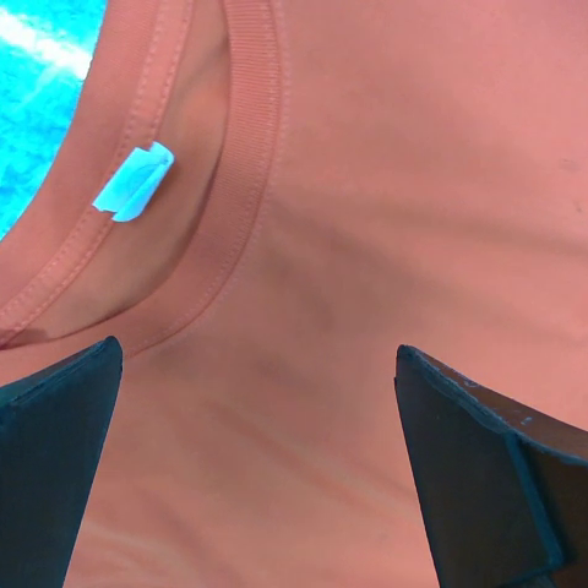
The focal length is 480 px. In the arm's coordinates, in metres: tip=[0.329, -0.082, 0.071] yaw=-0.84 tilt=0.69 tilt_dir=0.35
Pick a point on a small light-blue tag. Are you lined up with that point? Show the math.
Small light-blue tag: pixel (134, 184)
Spot straight below the gripper: (221, 305)
Gap right in the picture ~ -0.033 m
Gap up in the picture ~ 0.051 m
Picture right, in the arm's axes = (cos(yaw), sin(yaw)) = (cos(-0.84), sin(-0.84)) = (0.667, -0.745)
Picture up, in the arm's axes = (-sin(yaw), cos(yaw)) = (0.745, 0.667)
Move = gap right * picture right + gap up * picture up = -0.033 * (0.667, -0.745) + 0.051 * (0.745, 0.667) = (0.016, 0.059) m
New position = tip + move = (0.329, -0.082) + (0.016, 0.059) = (0.345, -0.023) m
Length of the move = sqrt(0.016**2 + 0.059**2) = 0.061 m
Lined up (within 0.02 m)? 0.061 >= 0.02, so no
